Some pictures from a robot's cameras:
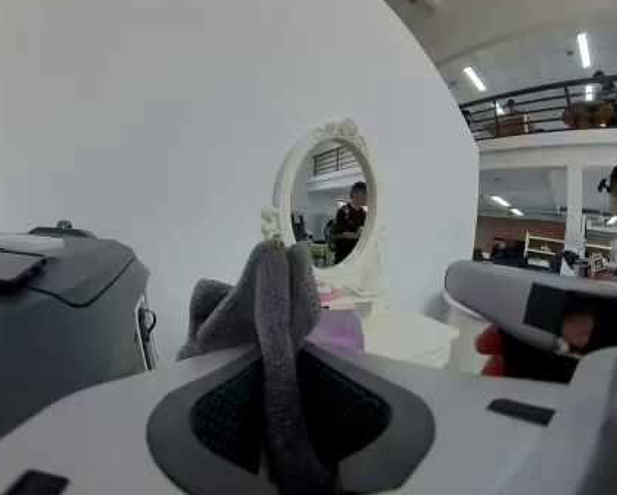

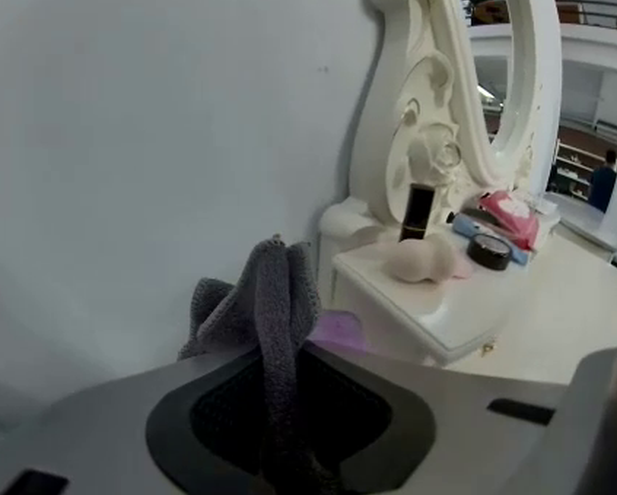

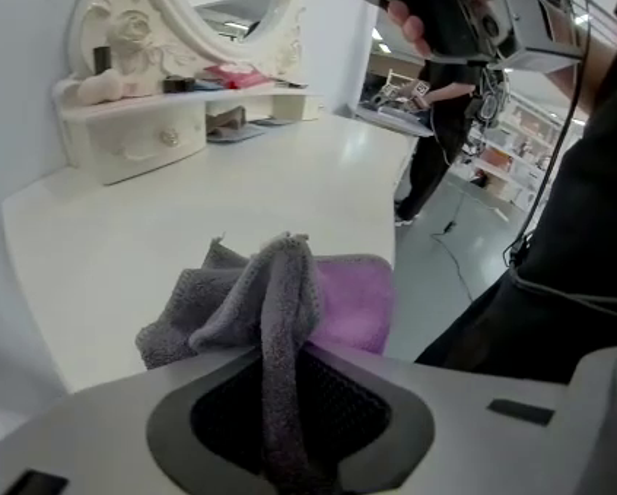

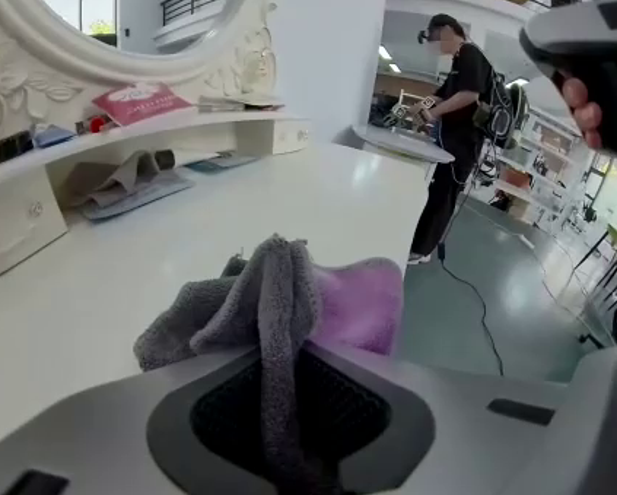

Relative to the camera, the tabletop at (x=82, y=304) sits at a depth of 0.107 metres.
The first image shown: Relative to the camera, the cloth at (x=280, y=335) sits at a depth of 0.096 metres.
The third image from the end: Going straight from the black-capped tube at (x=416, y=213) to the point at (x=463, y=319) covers 0.091 metres.
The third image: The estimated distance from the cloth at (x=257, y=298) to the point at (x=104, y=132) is 0.247 metres.
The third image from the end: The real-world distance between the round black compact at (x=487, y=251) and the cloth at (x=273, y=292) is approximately 0.221 metres.
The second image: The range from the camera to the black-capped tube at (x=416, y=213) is 0.180 metres.
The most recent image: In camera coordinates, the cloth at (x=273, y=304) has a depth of 0.098 metres.
